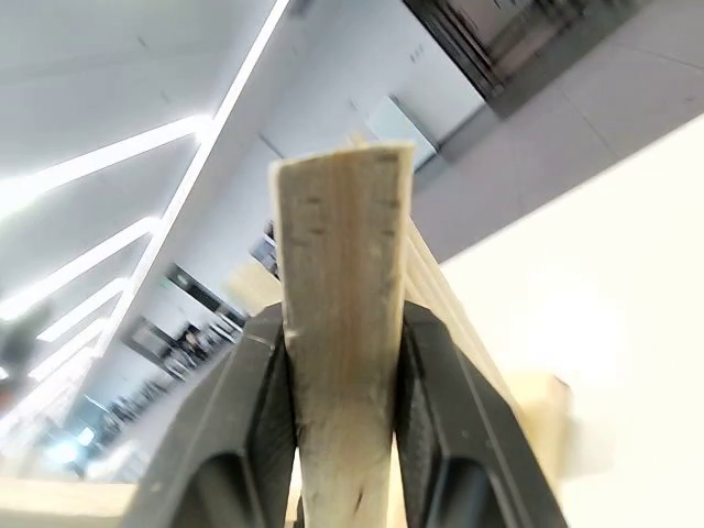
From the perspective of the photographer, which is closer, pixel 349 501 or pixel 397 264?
pixel 397 264

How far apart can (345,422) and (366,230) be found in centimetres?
4.4

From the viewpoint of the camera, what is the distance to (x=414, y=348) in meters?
0.07

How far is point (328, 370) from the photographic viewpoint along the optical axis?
0.229 feet

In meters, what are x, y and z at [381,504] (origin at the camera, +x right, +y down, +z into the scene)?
(0.008, 0.058, 0.087)

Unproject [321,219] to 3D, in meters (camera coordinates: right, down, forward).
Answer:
(-0.005, -0.012, 0.061)

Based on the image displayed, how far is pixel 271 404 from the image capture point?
61mm

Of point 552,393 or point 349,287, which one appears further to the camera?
point 552,393

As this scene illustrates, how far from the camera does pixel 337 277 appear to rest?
0.06m

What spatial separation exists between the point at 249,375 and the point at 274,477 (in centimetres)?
2.0

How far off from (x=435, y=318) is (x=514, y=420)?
27 mm

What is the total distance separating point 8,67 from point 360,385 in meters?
2.75

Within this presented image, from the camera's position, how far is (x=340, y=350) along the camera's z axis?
0.07 m

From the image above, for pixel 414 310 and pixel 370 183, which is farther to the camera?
pixel 414 310

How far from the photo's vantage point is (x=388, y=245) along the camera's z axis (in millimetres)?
62

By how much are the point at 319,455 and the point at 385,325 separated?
1.51 inches

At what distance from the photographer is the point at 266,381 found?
6.2cm

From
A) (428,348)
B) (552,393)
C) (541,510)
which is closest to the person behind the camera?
(541,510)

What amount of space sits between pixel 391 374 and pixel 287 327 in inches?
0.95

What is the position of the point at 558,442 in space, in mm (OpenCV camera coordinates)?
(127, 97, 203)

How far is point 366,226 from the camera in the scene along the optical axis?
6.1 centimetres

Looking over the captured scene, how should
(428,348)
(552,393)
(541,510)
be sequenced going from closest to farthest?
(541,510) < (428,348) < (552,393)

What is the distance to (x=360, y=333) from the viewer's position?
0.07 meters
